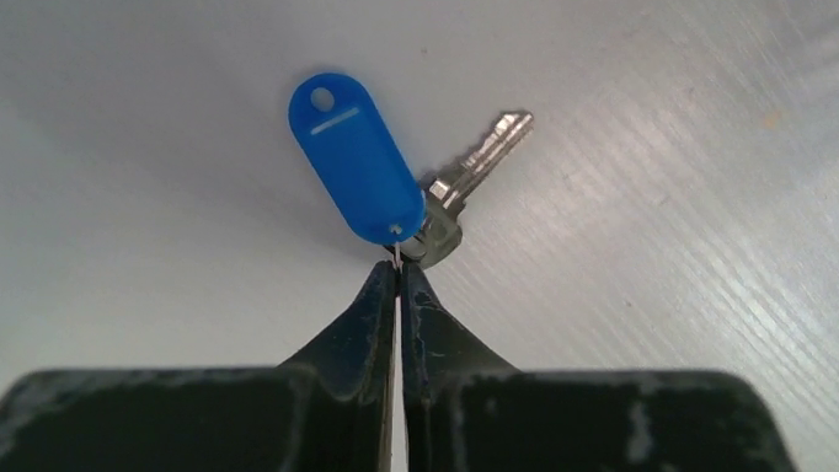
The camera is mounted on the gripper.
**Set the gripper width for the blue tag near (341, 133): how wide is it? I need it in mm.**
21

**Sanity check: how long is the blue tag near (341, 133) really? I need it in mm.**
48

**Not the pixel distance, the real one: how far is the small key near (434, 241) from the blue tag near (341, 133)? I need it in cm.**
4.0

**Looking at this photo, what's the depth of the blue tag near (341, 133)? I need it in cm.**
13.2

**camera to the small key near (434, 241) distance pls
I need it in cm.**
14.8

